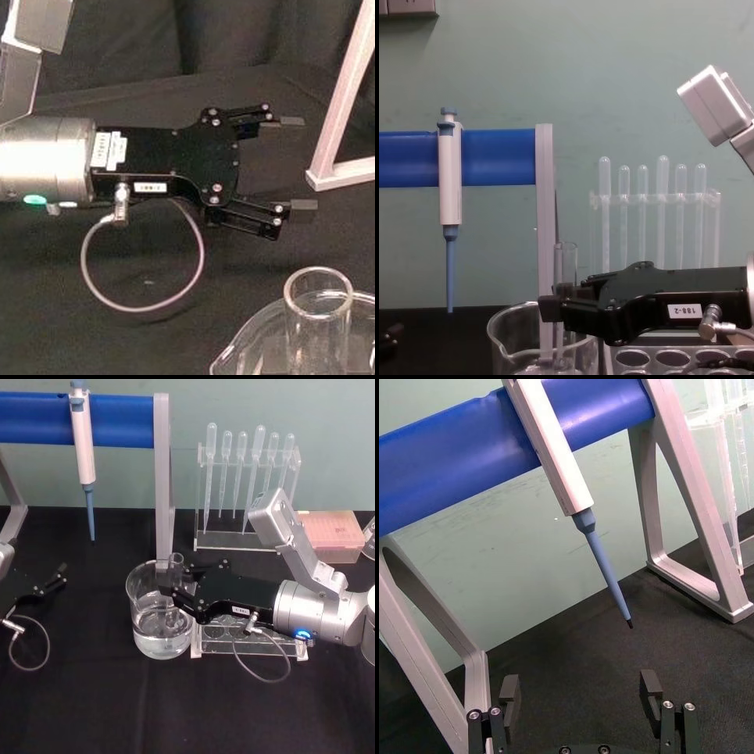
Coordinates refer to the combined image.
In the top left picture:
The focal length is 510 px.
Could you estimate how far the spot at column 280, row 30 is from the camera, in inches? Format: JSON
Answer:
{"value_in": 30.9}
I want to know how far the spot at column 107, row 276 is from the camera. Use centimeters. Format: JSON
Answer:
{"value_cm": 42.9}
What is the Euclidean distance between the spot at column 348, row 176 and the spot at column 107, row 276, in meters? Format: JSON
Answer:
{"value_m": 0.257}
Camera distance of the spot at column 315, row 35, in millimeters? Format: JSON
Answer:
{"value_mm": 793}
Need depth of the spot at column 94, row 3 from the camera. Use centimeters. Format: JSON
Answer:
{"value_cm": 69.8}
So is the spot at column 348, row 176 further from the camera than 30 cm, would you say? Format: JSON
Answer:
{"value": true}
